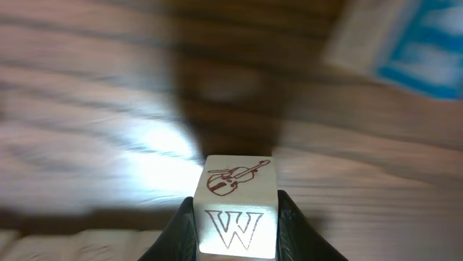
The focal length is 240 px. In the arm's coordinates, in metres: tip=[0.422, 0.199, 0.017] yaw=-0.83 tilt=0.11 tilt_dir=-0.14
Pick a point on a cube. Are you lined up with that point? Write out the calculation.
Cube: pixel (235, 200)
Going straight down, the gripper lands at: (228, 215)
Offset right in the picture ≈ 0.002 m
Offset up in the picture ≈ 0.011 m
Picture right, in the arm's axes = (cos(yaw), sin(yaw)) = (cos(-0.83), sin(-0.83)) = (0.675, -0.738)
Picture up, in the arm's axes = (-sin(yaw), cos(yaw)) = (0.738, 0.675)
Move = offset right × picture right + offset up × picture up = 0.002 × (0.675, -0.738) + 0.011 × (0.738, 0.675) = (0.009, 0.006) m
New position = tip + move = (0.422, 0.199) + (0.009, 0.006) = (0.431, 0.205) m
Length of the move = √(0.009² + 0.006²) = 0.011 m
Lined up (within 0.02 m)? 0.011 < 0.02, so yes
